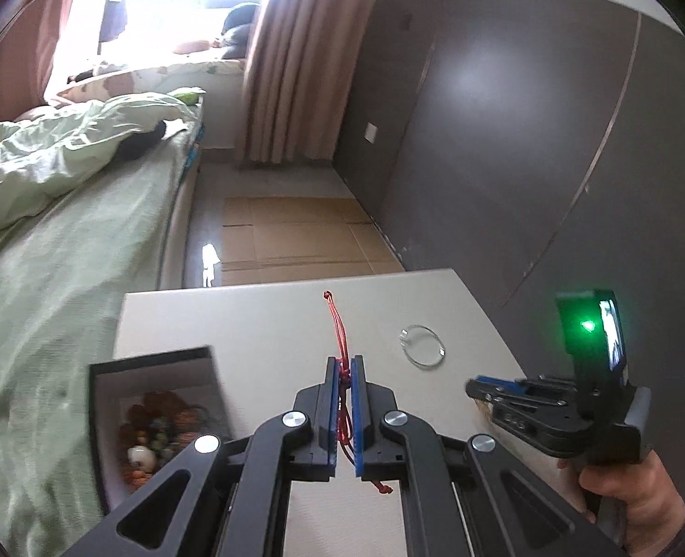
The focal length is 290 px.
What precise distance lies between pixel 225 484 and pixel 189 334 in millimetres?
223

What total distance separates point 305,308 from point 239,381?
0.108m

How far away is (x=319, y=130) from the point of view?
1481 millimetres

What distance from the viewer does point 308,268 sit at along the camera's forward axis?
3.328ft

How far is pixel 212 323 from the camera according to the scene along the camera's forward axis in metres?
0.259

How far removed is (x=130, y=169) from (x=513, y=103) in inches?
37.42

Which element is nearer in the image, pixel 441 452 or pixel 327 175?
pixel 441 452

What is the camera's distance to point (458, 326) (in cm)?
32.9

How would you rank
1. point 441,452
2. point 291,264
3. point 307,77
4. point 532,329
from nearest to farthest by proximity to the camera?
point 441,452 → point 532,329 → point 291,264 → point 307,77

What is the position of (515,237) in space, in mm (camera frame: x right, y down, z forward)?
(447, -112, 635)

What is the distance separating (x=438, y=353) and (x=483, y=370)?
0.200ft

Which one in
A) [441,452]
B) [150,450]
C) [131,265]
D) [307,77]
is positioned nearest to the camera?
[441,452]

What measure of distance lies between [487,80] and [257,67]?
109.1 cm

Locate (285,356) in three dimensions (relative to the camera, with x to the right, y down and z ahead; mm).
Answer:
(-53, 72, 254)

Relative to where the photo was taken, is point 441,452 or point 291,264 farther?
point 291,264

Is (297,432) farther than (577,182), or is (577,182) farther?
(577,182)

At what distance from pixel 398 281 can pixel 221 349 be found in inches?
9.08

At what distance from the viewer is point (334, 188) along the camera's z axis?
4.990 feet

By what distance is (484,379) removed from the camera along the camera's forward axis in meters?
0.232

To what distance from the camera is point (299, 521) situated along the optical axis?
14.9cm

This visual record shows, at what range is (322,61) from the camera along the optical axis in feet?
3.885

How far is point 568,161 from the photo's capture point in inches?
17.86

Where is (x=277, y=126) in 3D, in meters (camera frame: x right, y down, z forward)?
(-0.348, -0.823, 1.348)
